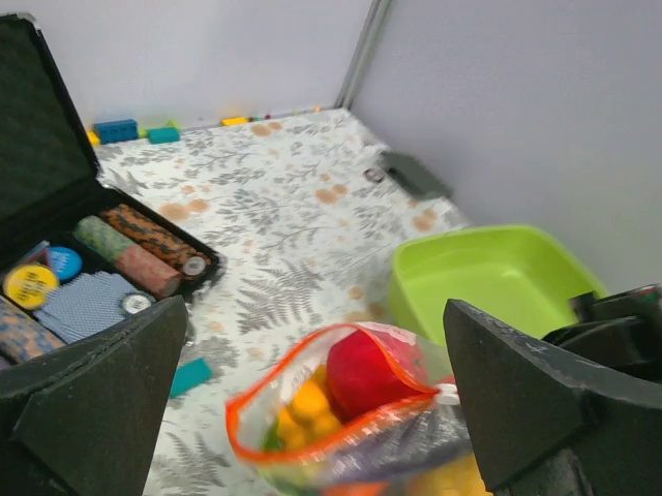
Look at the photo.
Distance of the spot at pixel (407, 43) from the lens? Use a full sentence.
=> The z-distance from the camera to the spot at pixel (407, 43) is 897 millimeters.
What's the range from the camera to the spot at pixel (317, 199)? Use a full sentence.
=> The camera is separated from the spot at pixel (317, 199) by 773 millimeters.
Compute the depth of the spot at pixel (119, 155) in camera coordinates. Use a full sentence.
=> Along the camera's viewing axis, the spot at pixel (119, 155) is 695 millimeters out.
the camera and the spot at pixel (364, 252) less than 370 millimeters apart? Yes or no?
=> no
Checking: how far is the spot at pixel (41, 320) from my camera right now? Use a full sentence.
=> The range from the camera to the spot at pixel (41, 320) is 453 millimeters.
